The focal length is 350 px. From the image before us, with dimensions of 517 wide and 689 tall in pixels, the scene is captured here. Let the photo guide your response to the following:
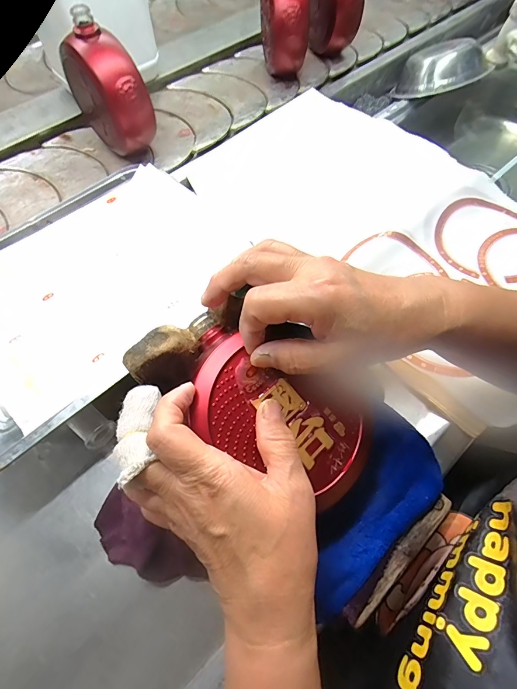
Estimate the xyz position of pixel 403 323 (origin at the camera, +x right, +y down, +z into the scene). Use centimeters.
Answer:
(8.3, -1.2, 20.3)

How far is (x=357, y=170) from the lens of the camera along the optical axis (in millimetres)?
680

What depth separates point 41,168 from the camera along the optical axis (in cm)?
52.3

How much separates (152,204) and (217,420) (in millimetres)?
321

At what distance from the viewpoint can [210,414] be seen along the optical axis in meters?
0.227

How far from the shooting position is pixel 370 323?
0.199 m

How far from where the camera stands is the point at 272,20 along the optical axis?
1.833ft

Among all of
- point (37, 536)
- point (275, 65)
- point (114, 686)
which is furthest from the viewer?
point (275, 65)

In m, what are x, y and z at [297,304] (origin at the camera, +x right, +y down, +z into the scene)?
(0.022, -0.022, 0.198)

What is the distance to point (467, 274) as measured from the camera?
43.2cm

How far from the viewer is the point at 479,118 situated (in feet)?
2.299

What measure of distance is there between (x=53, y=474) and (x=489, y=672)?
35.6cm

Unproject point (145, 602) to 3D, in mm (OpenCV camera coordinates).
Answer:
(-92, 212, 290)

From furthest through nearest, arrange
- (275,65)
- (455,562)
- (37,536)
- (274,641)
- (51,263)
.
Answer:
1. (275,65)
2. (51,263)
3. (37,536)
4. (455,562)
5. (274,641)

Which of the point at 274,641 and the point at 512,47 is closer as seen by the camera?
the point at 274,641

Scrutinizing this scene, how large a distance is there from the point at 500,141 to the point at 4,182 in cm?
87.1

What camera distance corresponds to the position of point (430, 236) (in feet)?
1.483

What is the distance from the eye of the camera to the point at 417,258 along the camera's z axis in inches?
17.60

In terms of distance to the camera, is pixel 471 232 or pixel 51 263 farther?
pixel 471 232

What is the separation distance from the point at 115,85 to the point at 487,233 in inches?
20.41

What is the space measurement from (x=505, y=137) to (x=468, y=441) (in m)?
0.654

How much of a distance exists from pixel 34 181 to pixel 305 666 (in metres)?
0.621

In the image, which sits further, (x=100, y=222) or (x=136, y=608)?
(x=100, y=222)
